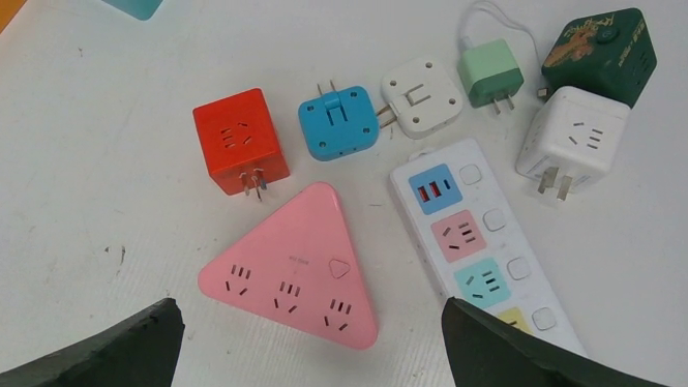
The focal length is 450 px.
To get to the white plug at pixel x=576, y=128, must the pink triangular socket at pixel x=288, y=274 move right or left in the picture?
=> right
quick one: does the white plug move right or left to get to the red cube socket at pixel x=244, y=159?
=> left
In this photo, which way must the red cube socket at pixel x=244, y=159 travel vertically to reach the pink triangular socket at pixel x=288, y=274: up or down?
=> down
